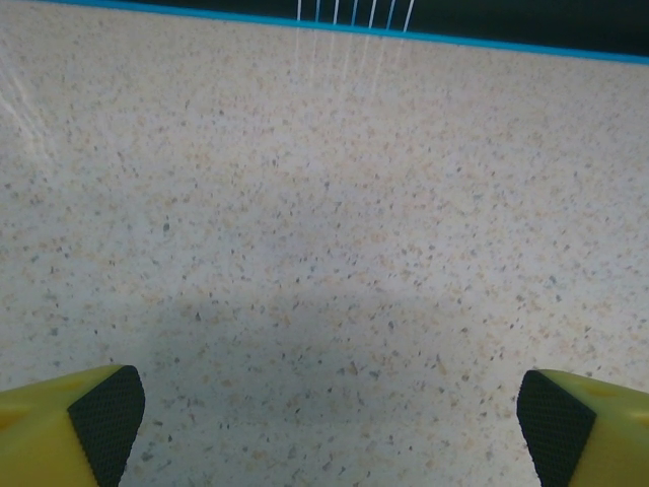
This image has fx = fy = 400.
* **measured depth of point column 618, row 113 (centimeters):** 33.4
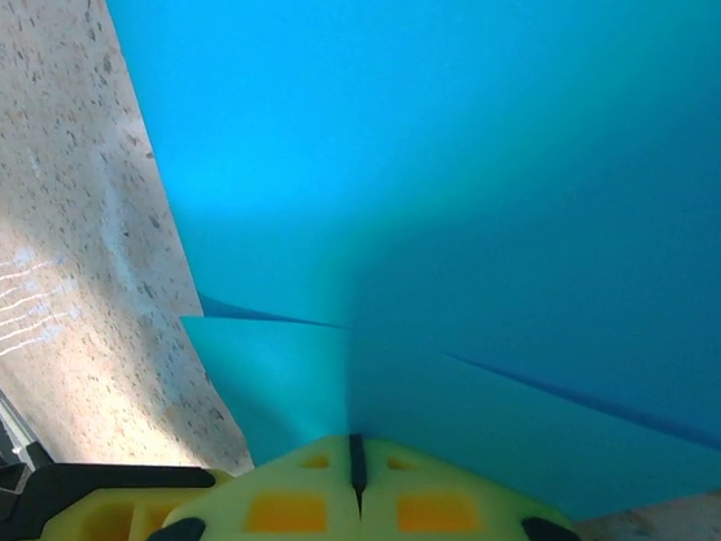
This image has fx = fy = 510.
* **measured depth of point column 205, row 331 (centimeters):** 12.0
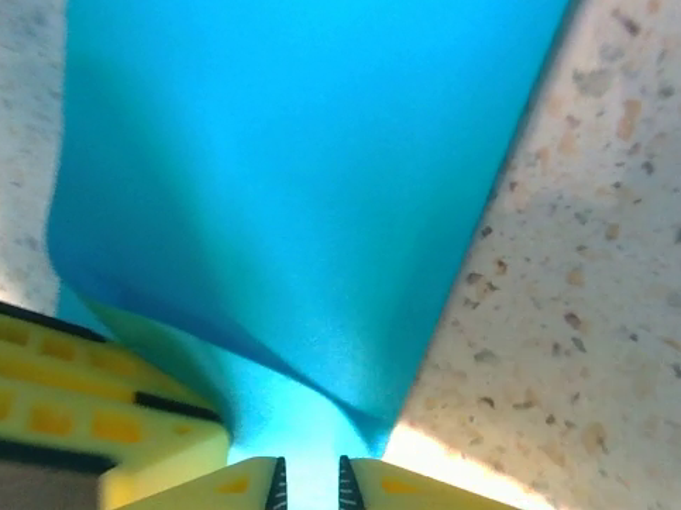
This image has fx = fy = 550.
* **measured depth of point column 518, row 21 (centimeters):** 7.4
